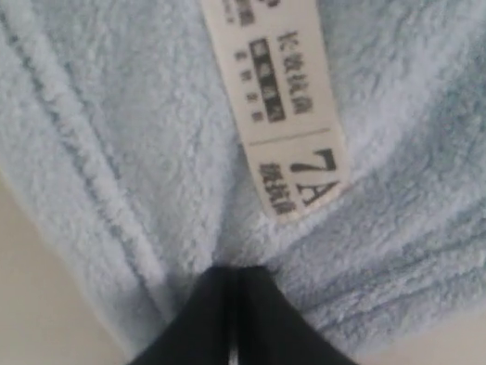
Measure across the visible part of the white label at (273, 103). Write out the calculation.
Real size ≈ 2.0 cm
Edges: (233, 113), (330, 89)
Size in the image = √((330 − 233)² + (113 − 89)²) = 100 px
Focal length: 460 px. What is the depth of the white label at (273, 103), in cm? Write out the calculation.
Depth = focal length × real size ÷ size in the image = 460 × 2.0 ÷ 100 = 9.2 cm
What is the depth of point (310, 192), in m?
0.10
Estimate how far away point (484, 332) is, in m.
0.12
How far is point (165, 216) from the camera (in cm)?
10.9
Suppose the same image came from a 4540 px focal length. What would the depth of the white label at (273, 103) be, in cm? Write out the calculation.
Depth = focal length × real size ÷ size in the image = 4540 × 2.0 ÷ 100 = 90.8 cm
